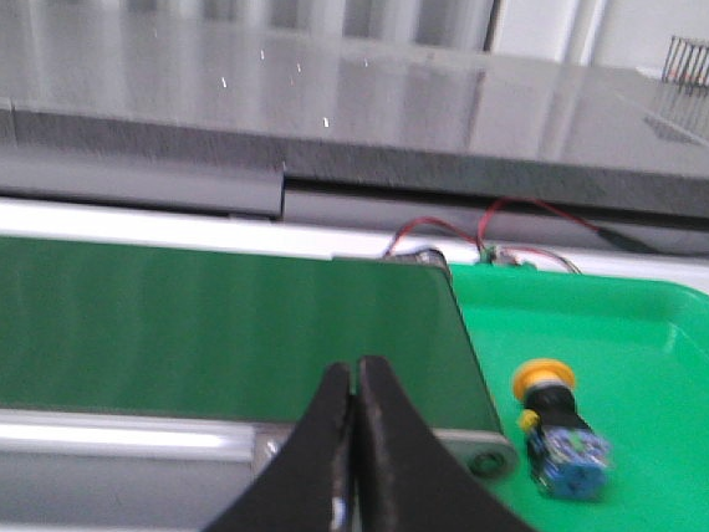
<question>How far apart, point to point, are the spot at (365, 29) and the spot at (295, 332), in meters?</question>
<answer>0.868 m</answer>
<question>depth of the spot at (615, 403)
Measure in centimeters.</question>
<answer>40.3 cm</answer>
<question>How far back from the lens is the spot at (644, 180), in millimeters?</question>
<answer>546 mm</answer>
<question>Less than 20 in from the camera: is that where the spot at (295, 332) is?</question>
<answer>yep</answer>
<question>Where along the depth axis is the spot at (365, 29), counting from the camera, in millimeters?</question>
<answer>1059 mm</answer>
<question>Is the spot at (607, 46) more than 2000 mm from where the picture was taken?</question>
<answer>nope</answer>
